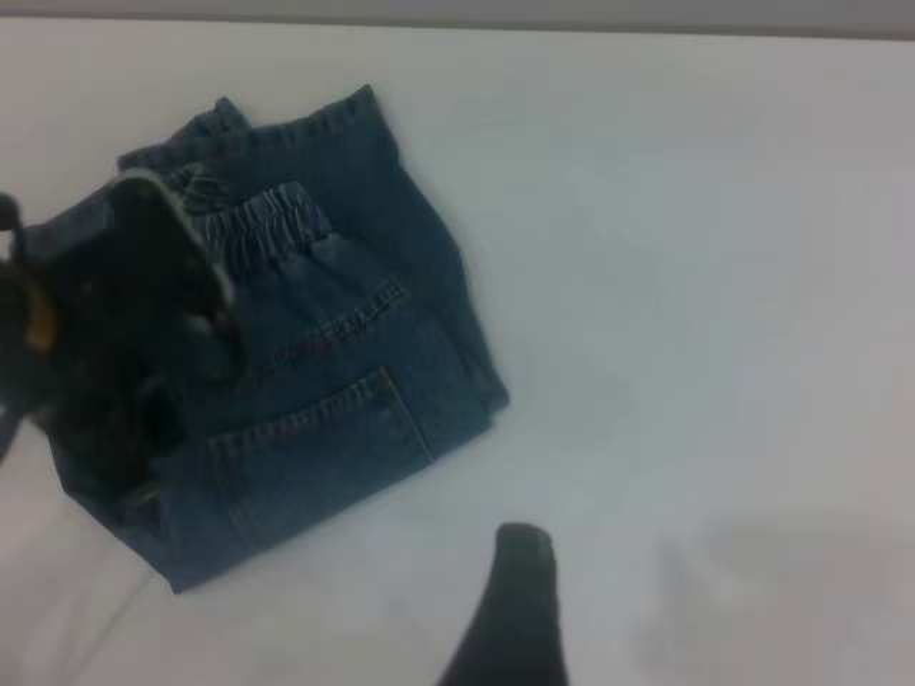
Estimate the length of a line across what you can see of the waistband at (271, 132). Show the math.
Physical size ≈ 16.7 cm
Edge pixels: (147, 168), (376, 103)
Size in pixels = sqrt((376 - 147)^2 + (168 - 103)^2) = 238 px
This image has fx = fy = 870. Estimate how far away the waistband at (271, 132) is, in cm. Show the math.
Depth = focal length * physical size / size in pixels = 870 * 16.7 / 238 = 61.0 cm
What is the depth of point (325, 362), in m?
0.551
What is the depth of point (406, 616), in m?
0.530
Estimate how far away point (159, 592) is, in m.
0.554
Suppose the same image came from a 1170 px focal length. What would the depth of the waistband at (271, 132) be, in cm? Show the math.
Depth = focal length * physical size / size in pixels = 1170 * 16.7 / 238 = 82.1 cm
